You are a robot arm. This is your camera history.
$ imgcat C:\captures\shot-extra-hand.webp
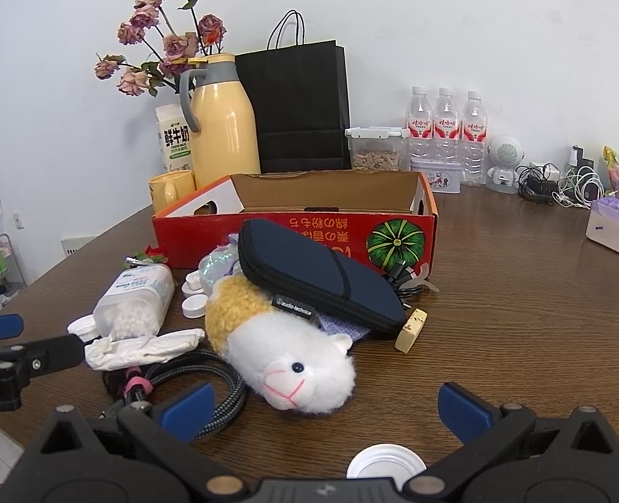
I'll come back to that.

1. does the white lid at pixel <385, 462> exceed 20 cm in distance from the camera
no
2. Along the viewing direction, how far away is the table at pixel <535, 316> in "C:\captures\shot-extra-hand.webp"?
27.0 cm
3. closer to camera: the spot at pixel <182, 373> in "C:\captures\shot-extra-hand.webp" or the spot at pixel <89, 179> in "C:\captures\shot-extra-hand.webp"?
the spot at pixel <182, 373> in "C:\captures\shot-extra-hand.webp"
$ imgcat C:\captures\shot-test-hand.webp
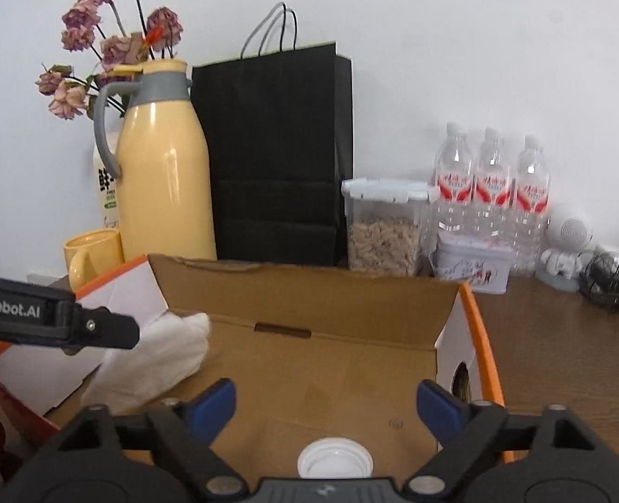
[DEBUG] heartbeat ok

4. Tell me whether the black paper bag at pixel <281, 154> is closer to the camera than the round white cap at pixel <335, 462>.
no
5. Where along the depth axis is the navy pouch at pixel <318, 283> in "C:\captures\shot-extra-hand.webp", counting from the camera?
22.0 cm
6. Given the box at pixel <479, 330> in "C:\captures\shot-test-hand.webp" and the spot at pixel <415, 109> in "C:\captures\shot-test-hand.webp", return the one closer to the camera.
the box at pixel <479, 330> in "C:\captures\shot-test-hand.webp"
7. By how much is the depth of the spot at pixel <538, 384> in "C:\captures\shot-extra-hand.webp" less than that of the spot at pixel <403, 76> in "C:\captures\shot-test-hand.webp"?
29.6 cm
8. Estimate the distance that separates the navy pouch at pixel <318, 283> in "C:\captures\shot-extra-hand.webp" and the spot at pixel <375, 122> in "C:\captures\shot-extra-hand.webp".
66.2 cm
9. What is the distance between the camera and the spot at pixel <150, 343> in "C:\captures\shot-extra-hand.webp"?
23.4 cm
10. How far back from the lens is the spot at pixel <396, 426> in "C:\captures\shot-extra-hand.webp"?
18.6 cm
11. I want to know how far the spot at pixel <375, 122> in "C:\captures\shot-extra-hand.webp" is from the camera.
77.4 cm
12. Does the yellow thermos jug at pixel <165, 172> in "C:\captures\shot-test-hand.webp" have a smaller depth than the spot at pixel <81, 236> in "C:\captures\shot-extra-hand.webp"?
yes
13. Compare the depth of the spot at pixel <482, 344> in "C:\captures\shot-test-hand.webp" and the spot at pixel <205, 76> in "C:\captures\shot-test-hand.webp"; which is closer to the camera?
the spot at pixel <482, 344> in "C:\captures\shot-test-hand.webp"
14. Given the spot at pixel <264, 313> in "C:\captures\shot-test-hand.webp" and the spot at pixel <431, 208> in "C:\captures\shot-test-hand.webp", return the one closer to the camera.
the spot at pixel <264, 313> in "C:\captures\shot-test-hand.webp"
